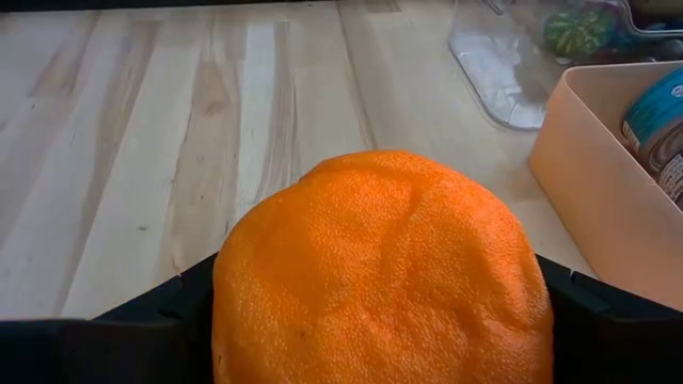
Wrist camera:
The camera sees point column 287, row 211 at a depth of 2.7 in.
The depth of point column 327, row 28 is 14.4 in.
Of point column 498, row 132 and point column 378, row 321, the more distant from the viewpoint is point column 498, row 132.
From the lens, point column 589, row 134 is about 7.3 in away.
